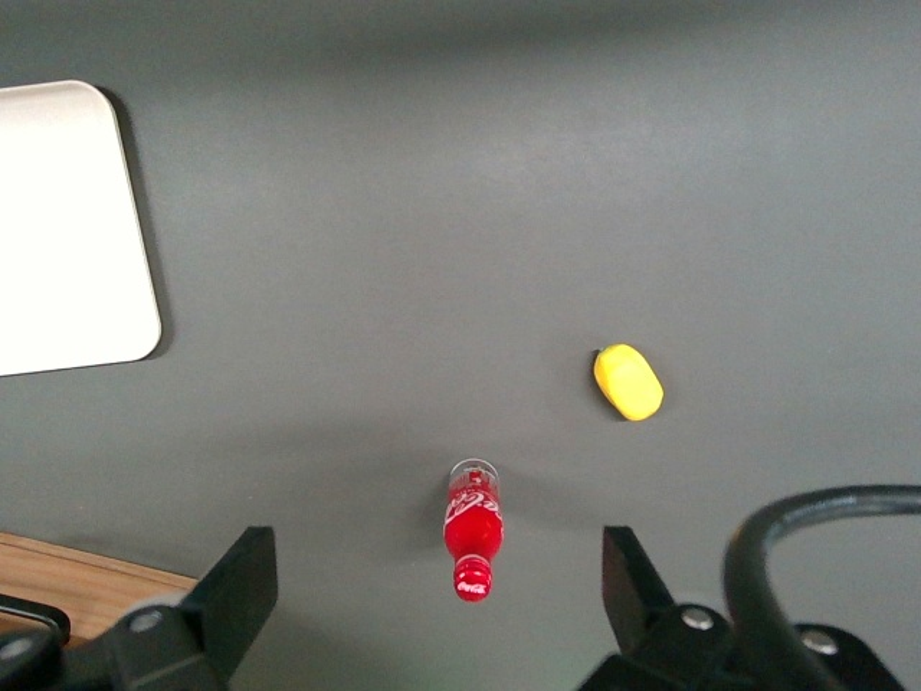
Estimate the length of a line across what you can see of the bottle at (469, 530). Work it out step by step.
Physical size ≈ 5.1 cm
Opposite edges: (443, 530), (502, 530)
Apparent size = 502 - 443 = 59 px
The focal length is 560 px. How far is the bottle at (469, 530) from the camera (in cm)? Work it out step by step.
Depth = focal length * physical size / apparent size = 560 * 5.1 / 59 = 48.4 cm
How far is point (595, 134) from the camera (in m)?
0.531
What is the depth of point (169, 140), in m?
0.527
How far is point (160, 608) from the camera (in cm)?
10.2
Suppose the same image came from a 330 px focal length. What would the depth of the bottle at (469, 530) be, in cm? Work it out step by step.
Depth = focal length * physical size / apparent size = 330 * 5.1 / 59 = 28.5 cm
